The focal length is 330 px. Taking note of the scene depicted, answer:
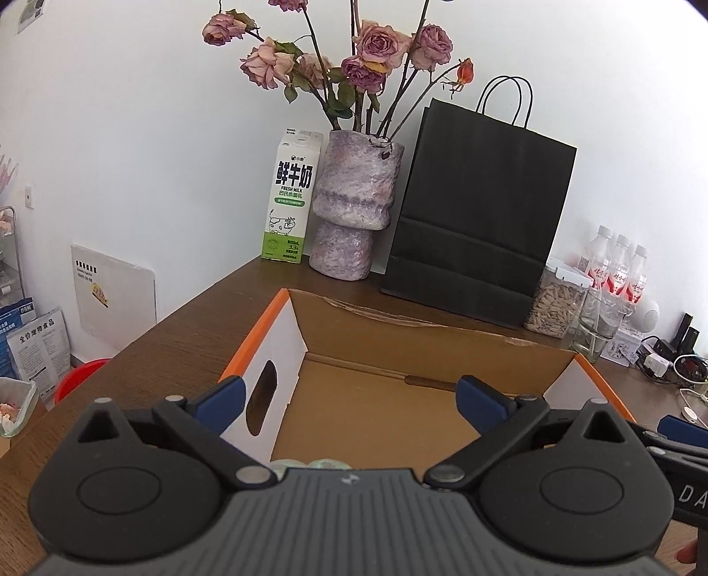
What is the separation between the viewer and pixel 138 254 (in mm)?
752

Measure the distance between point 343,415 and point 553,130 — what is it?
2.003 feet

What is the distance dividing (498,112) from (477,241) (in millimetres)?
251

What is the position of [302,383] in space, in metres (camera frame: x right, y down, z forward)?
(-0.045, 0.079, 0.293)

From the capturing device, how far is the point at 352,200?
49.0cm

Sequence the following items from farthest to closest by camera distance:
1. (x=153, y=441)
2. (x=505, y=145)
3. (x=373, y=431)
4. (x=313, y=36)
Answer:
(x=505, y=145)
(x=313, y=36)
(x=373, y=431)
(x=153, y=441)

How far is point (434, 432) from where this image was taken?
0.879ft

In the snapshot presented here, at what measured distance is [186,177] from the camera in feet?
2.14

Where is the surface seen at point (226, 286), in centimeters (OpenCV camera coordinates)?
(-17.8, -1.5, 44.8)

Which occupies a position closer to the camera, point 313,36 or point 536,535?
point 536,535

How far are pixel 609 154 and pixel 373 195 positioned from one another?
507mm

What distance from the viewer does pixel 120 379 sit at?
0.762 ft

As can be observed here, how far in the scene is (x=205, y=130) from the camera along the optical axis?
1.988ft

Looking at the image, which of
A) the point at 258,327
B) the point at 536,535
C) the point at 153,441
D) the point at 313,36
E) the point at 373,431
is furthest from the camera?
the point at 313,36

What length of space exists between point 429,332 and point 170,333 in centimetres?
26.8

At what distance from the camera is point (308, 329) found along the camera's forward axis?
322 mm

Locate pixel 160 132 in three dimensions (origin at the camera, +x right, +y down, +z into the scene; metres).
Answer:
(-0.456, -0.391, 0.622)

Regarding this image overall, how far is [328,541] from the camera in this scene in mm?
42

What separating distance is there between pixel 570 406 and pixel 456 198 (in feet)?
1.11

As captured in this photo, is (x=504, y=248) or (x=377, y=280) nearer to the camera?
(x=504, y=248)

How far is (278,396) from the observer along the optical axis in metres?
0.24

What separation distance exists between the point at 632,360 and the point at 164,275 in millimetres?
1083

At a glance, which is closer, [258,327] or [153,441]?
[153,441]
